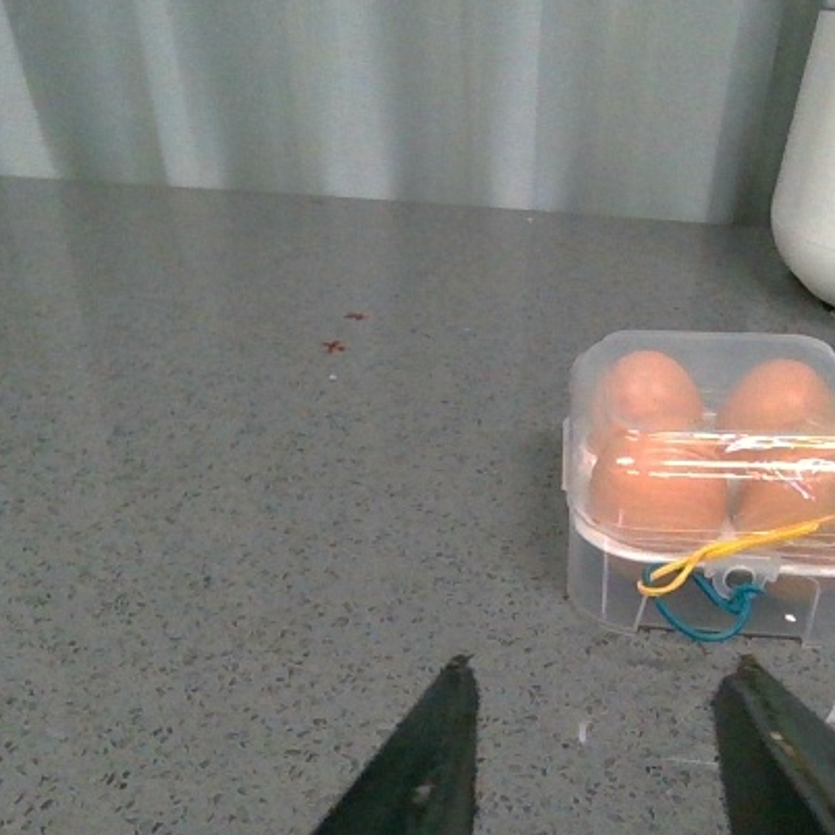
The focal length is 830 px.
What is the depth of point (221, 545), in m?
0.28
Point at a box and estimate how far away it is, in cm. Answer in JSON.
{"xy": [734, 451], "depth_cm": 23.5}
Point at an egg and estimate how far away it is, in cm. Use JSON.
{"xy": [655, 487], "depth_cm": 23.5}
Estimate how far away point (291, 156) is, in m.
0.72
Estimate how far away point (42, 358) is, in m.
0.41
